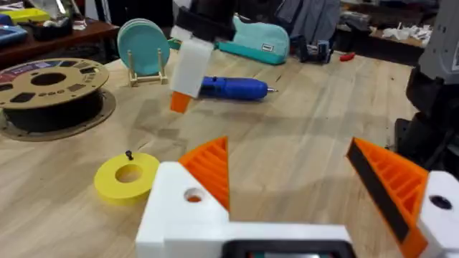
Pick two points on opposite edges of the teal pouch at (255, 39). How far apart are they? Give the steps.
Real span ≈ 10.4 cm
Opposite edges: (250, 58), (260, 22)
Span in pixels = √((260 - 250)² + (58 - 22)²) = 37 px
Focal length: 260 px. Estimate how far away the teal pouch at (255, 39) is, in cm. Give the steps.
Depth = focal length × real span / span in pixels = 260 × 10.4 / 37 = 73.1 cm
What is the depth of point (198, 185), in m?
0.136
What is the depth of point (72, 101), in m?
0.444
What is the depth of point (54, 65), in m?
0.515
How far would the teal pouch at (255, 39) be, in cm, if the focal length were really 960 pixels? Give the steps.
Depth = focal length × real span / span in pixels = 960 × 10.4 / 37 = 269.8 cm
